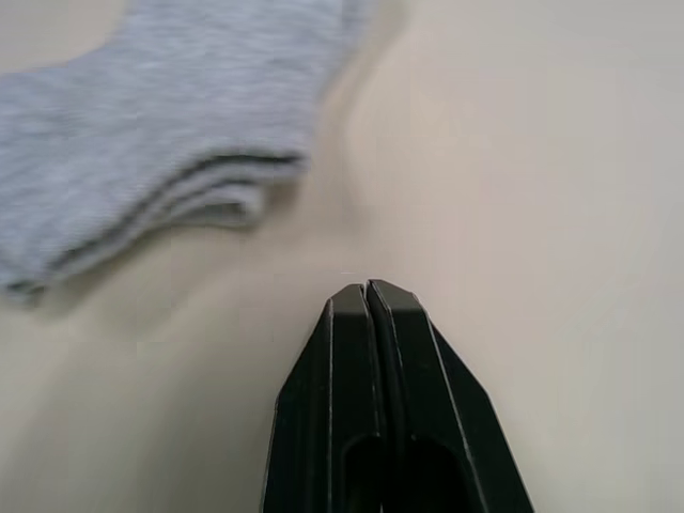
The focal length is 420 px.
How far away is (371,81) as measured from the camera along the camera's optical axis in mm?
139

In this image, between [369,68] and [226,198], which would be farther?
[369,68]

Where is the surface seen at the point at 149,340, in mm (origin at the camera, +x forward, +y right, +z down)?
(102, -47, 22)

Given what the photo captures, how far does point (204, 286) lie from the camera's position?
0.107m

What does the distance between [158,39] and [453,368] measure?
0.457 ft

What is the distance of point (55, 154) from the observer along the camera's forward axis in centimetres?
10.8

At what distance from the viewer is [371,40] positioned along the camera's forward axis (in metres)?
0.147

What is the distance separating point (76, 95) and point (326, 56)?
0.078 m

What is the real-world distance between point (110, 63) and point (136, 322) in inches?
3.42

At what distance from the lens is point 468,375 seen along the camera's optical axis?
6.7cm

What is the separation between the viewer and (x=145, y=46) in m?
0.137

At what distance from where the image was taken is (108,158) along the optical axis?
10.5cm

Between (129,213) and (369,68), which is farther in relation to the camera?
(369,68)

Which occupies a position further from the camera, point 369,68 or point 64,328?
point 369,68

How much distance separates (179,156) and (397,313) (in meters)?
0.065

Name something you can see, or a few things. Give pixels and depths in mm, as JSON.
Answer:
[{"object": "socks", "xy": [151, 204], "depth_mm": 102}]

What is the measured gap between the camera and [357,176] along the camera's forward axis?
120 mm

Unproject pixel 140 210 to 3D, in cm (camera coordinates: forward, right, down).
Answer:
(10.2, -4.9, -1.0)
